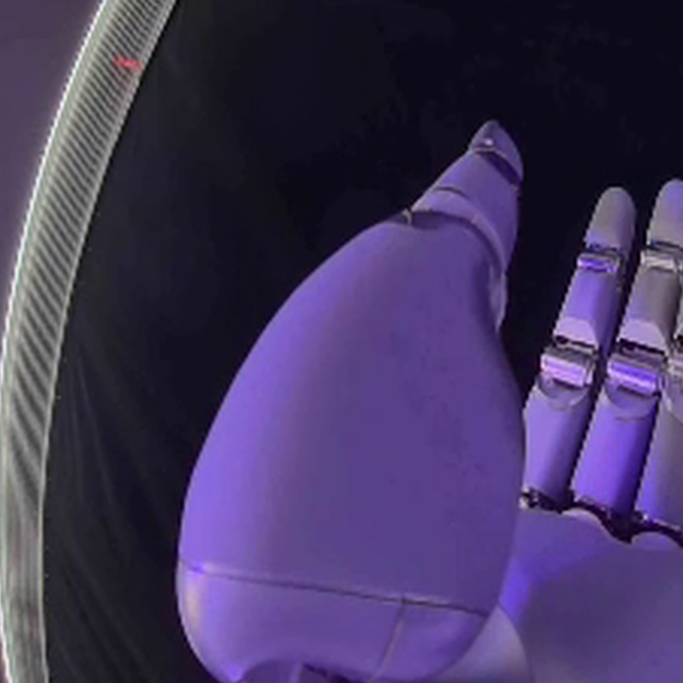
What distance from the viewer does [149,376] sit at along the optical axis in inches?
36.11

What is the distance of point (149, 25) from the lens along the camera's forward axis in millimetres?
1074

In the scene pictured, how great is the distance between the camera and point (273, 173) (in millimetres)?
771

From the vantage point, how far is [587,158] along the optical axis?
47.0 cm

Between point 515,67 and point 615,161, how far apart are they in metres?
0.206

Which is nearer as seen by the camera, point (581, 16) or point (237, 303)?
point (581, 16)

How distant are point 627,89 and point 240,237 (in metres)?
0.714

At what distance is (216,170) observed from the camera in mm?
860

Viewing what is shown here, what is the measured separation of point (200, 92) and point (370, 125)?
0.518 meters

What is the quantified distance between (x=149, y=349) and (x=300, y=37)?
0.632m

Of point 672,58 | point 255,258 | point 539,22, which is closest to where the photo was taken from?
point 672,58

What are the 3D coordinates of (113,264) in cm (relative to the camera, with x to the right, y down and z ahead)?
(-62.0, -14.0, 104.6)

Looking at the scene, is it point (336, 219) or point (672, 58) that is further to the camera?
point (336, 219)

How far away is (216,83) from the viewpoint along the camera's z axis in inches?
35.69

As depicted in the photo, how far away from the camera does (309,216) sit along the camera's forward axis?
716mm

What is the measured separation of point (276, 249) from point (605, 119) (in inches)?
22.81

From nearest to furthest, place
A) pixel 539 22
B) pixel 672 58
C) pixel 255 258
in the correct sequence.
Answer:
pixel 672 58 < pixel 539 22 < pixel 255 258

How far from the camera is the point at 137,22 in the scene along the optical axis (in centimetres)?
105.6

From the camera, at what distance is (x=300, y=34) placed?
78.3 cm

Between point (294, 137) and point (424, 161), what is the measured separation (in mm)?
279

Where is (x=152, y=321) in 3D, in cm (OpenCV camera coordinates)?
(-43.6, -2.5, 92.6)

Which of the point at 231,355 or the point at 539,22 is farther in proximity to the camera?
the point at 231,355

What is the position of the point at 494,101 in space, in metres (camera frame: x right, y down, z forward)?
(0.223, -0.298, 0.553)
